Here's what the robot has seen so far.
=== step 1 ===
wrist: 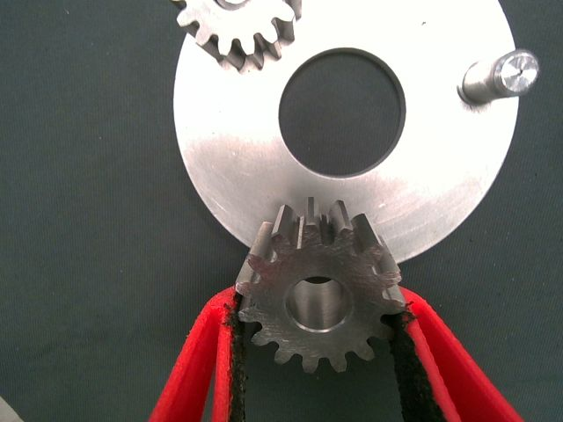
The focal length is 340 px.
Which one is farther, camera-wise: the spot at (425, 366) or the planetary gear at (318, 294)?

the planetary gear at (318, 294)

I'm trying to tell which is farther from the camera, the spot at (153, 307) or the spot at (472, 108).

the spot at (153, 307)

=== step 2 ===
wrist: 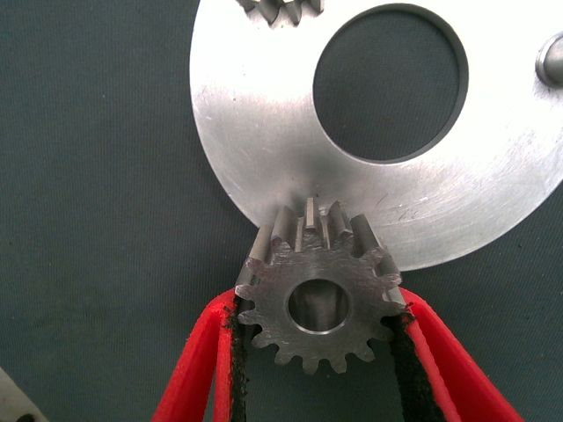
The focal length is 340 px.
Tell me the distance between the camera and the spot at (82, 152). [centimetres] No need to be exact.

14 cm

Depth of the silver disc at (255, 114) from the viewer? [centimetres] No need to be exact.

12 cm

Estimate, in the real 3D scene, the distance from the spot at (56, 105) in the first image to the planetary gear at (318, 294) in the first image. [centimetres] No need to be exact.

14 cm

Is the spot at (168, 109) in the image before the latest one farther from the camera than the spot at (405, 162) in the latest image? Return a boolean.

true

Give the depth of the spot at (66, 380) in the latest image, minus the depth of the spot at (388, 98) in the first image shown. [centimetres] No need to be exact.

4 cm

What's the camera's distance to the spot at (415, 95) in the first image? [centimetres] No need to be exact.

13 cm

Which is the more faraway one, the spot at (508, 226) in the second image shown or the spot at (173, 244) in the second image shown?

the spot at (173, 244) in the second image shown

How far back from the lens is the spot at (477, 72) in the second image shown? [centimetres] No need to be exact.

11 cm

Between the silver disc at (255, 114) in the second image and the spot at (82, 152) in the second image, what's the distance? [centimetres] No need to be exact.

8 cm

